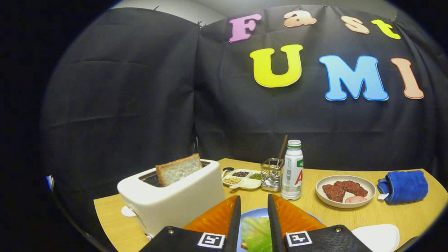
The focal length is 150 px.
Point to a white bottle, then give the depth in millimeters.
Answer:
[293,171], 345 millimeters

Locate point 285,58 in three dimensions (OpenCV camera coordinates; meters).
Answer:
(0.311, -0.434, 0.679)

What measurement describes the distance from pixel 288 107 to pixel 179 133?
707mm

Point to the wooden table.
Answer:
(409, 213)

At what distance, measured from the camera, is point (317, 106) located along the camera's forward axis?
59.0 cm

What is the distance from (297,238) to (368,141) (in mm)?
730

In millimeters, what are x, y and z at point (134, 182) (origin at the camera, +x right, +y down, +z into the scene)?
(-168, 107, 207)

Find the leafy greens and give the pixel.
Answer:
[258,239]

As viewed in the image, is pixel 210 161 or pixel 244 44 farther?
pixel 244 44

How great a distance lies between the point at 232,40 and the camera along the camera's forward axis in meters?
0.88

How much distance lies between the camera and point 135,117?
0.75 metres

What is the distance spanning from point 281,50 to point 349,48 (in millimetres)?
397

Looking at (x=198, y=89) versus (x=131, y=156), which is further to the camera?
(x=198, y=89)

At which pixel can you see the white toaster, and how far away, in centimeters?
(176,198), 19.1 centimeters

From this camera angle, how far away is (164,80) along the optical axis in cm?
86.9

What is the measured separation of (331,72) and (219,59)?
2.329 feet

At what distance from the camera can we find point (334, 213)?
0.23 meters

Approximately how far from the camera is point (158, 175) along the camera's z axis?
0.747ft

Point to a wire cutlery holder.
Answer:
(271,174)

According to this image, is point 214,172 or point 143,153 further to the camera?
point 143,153

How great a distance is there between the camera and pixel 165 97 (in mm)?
886

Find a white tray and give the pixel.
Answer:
(376,239)

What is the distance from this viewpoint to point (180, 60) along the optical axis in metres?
0.93
